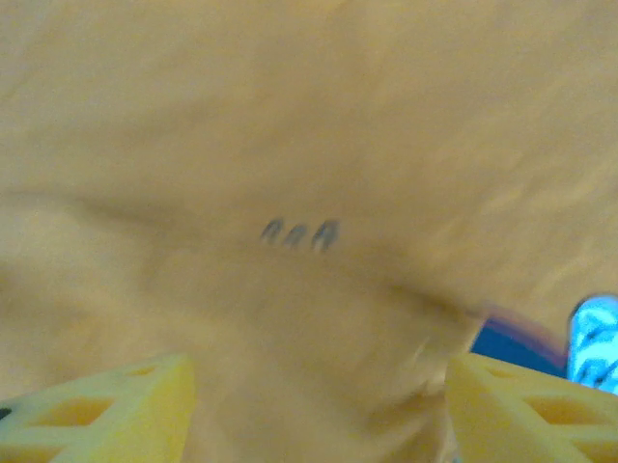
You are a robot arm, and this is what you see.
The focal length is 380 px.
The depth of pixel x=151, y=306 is 0.141 m.
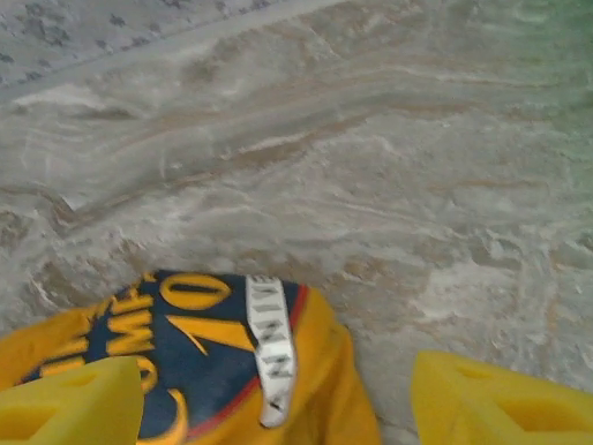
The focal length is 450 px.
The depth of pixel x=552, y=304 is 0.248 m.
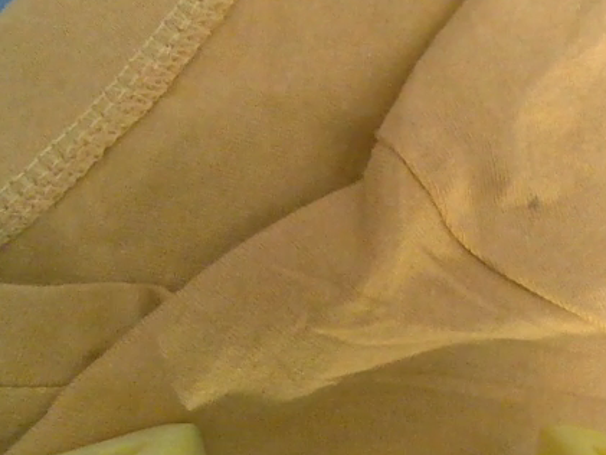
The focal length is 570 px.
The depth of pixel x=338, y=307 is 0.093 m.
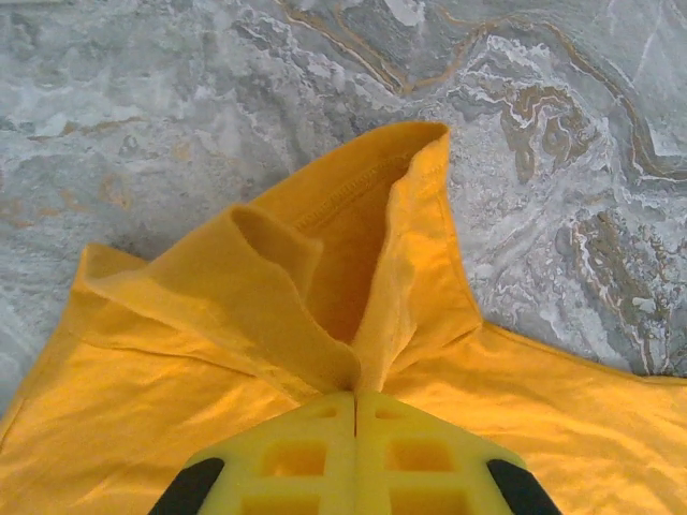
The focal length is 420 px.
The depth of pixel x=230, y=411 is 0.204 m.
